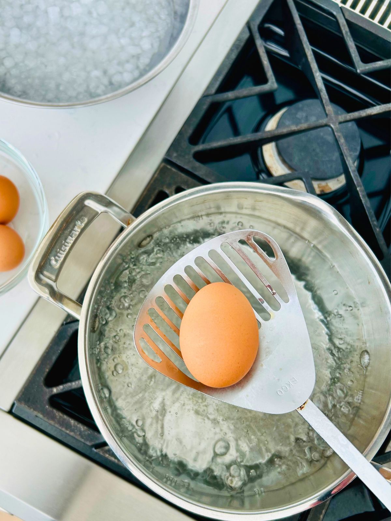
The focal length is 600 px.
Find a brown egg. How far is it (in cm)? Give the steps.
Location: (219, 335)
Edge pixels: (218, 387), (219, 282)
Span in the image = sqrt((219 - 218)**2 + (387 - 282)**2) = 105 px
Real span ~ 6.0 cm
Distance from the camera = focal length * real span / span in the image = 600 * 6.0 / 105 = 34.3 cm
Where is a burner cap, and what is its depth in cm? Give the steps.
Location: (315, 141)
Edge pixels: (282, 115), (354, 162)
Span in the image = sqrt((354 - 282)**2 + (162 - 115)**2) = 86 px
Real span ~ 6.5 cm
Distance from the camera = focal length * real span / span in the image = 600 * 6.5 / 86 = 45.3 cm
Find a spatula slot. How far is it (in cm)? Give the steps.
Location: (238, 282)
Edge pixels: (211, 249), (268, 319)
Span in the image = sqrt((268 - 211)**2 + (319 - 249)**2) = 90 px
Real span ~ 6.0 cm
Distance from the camera = focal length * real span / span in the image = 600 * 6.0 / 90 = 40.0 cm
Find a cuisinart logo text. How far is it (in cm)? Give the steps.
Location: (67, 243)
Edge pixels: (52, 265), (84, 217)
Span in the image = sqrt((84 - 52)**2 + (265 - 217)**2) = 58 px
Real span ~ 3.4 cm
Distance from the camera = focal length * real span / span in the image = 600 * 3.4 / 58 = 35.2 cm
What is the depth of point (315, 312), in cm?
41.6
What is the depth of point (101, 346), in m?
0.386
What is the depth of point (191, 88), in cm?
41.6
